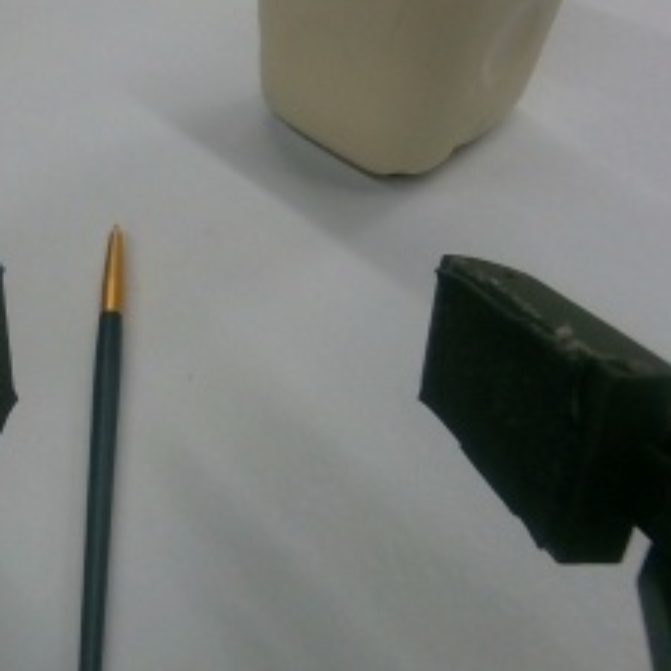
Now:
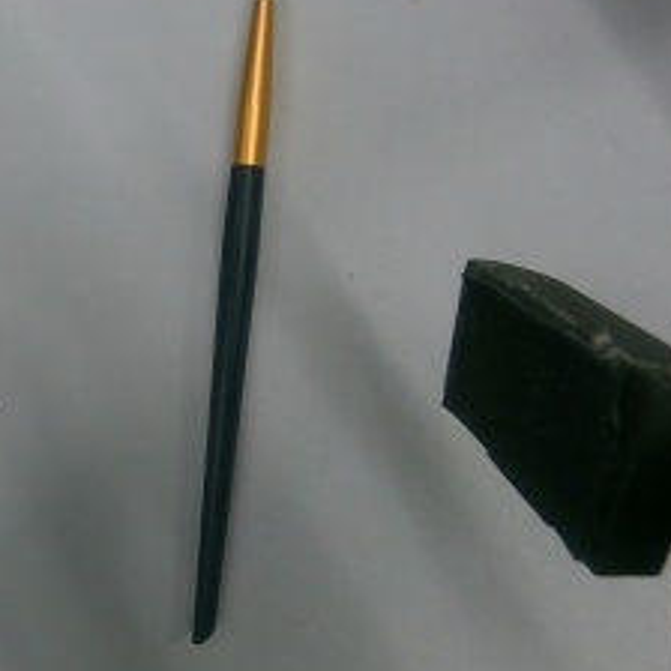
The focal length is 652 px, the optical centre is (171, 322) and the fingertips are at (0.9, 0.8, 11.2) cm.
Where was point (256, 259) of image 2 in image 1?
[120, 371]
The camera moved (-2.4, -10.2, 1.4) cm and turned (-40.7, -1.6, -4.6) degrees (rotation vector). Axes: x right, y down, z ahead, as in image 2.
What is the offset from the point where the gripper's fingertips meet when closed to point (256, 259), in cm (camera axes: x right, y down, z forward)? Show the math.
In image 1: (120, 371)
Lens distortion: small
With the camera's turn undone = (120, 371) rotated by (40.7, 1.6, 4.6) degrees = (147, -163)
Parallax in y = -163 - 259 = -422 px
Pixels from centre = -163 - 322 = -485 px
Depth = (focal length × move down - pixels from centre × move ahead) / parallax = (652 × (-10.2) - (-485) × 1.4) / (-422) = (-6650.4 - (-679)) / (-422) = -5971.4 / (-422) = 14.2 cm
Right of the camera = (x - centre x) × depth / focal length = (256 - 171) × 14.2 / 652 = 1.9 cm
Down from the camera = (y - centre y) × depth / focal length = (259 - 322) × 14.2 / 652 = -1.4 cm
From the fingertips = (right, down, depth) - fingertips = (1.9, -1.4, 14.2) - (0.9, 0.8, 11.2) = (1.0, -2.2, 3.0) cm
Between the fingers? no
